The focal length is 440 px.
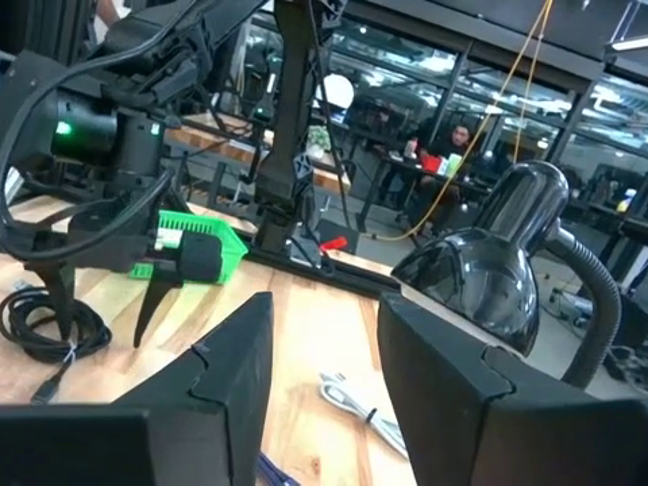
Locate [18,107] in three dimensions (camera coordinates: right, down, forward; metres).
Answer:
(-0.203, -0.090, 0.274)

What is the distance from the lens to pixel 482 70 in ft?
14.25

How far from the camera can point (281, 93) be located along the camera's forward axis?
0.58 metres

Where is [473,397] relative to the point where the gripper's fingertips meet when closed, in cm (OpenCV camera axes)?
(1.8, 0.4, -4.8)

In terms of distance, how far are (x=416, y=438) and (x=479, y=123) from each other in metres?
4.76

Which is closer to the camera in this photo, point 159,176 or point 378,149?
point 159,176

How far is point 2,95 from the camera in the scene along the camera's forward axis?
11.03 inches

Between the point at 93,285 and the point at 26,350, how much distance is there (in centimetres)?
13.6

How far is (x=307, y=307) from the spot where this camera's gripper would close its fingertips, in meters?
0.50

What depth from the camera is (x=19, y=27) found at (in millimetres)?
2916

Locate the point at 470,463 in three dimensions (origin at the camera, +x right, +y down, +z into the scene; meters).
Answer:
(0.021, 0.031, 0.064)

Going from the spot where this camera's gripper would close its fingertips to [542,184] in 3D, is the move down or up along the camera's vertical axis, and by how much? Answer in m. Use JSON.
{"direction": "up", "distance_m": 0.066}

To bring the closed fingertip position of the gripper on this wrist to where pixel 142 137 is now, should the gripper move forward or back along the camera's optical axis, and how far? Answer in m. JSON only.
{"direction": "forward", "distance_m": 0.225}

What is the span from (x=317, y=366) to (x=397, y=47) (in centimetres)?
444.9

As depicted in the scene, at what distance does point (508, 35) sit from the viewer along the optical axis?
4249 millimetres

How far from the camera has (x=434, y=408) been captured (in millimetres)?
75

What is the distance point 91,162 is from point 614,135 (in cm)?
516.7

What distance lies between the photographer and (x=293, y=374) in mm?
449

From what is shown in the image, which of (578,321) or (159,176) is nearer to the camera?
(159,176)

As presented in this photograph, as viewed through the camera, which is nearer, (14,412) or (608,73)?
(14,412)

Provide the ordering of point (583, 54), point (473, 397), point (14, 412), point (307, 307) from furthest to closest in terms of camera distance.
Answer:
point (583, 54), point (307, 307), point (473, 397), point (14, 412)

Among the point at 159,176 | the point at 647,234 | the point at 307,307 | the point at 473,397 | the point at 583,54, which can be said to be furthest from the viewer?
the point at 583,54

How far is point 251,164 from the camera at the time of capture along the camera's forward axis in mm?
1608

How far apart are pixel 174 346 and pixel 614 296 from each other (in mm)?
405

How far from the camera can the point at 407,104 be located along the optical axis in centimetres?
442.8

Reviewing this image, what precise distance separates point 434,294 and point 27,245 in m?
0.32

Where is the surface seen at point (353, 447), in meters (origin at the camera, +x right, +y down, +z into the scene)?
(0.024, 0.176, 0.382)
